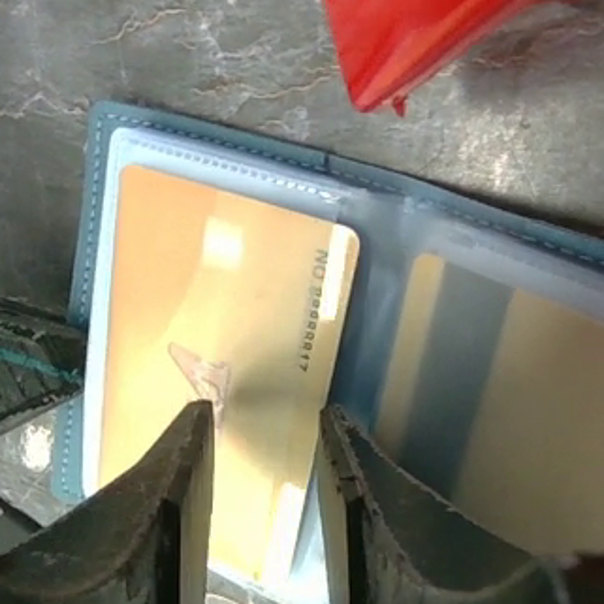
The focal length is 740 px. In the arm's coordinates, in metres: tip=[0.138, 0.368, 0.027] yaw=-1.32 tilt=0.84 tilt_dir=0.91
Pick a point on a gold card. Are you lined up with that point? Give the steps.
Gold card: at (232, 285)
Where the gripper would land if lowered straight down: (277, 412)
Error right in the image ~ -0.010 m
Error up in the image ~ 0.026 m
Image right, in the arm's axes = (cos(yaw), sin(yaw)) = (cos(-1.32), sin(-1.32)) = (0.248, -0.969)
Image up, in the arm's axes = (-sin(yaw), cos(yaw)) = (0.969, 0.248)
Move = error right * image right + error up * image up = -0.010 * (0.248, -0.969) + 0.026 * (0.969, 0.248) = (0.023, 0.016) m
Goal = tip + move = (0.138, 0.368) + (0.023, 0.016) = (0.161, 0.384) m
Distance to move = sqrt(0.023**2 + 0.016**2) = 0.028 m
Lined up (within 0.02 m)? 0.028 >= 0.02, so no
